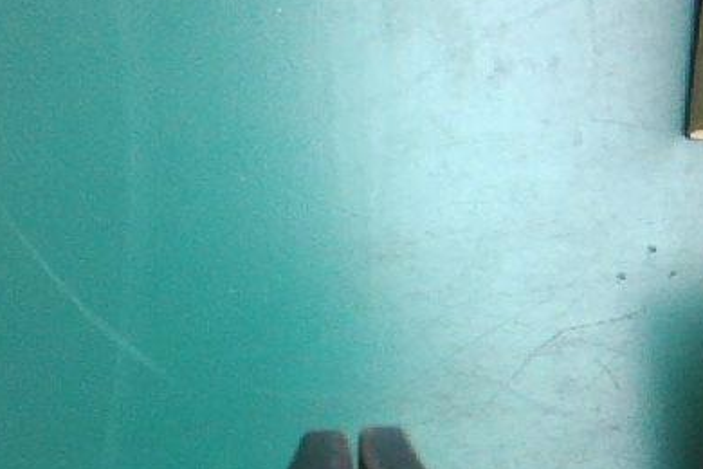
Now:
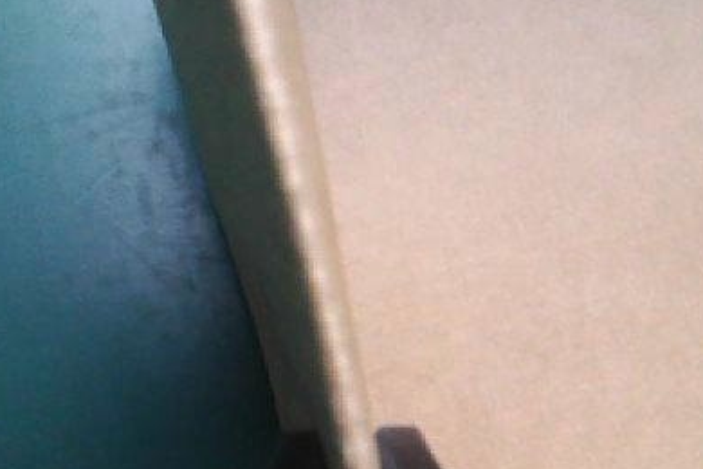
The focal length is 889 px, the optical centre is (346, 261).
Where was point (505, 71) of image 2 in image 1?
out of view
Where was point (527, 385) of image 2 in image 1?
out of view
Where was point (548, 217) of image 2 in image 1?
out of view
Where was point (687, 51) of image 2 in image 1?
out of view
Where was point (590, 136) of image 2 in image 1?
out of view
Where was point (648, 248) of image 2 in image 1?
out of view
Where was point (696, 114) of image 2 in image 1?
out of view
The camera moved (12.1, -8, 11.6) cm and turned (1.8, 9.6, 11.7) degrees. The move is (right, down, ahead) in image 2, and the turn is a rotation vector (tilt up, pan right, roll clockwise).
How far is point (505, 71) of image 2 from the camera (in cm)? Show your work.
In image 1: out of view, so can't triangulate
Estimated depth: about 20.3 cm
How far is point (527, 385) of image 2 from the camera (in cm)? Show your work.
In image 1: out of view, so can't triangulate
Estimated depth: about 20.6 cm
